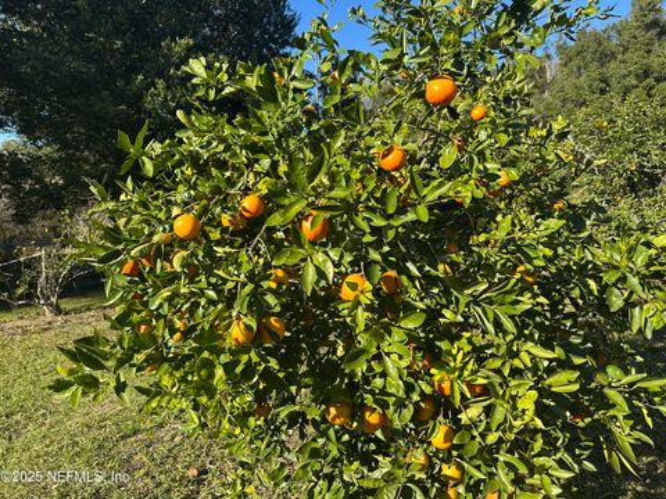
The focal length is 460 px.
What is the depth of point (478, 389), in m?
1.40
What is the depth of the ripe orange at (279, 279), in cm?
125.2
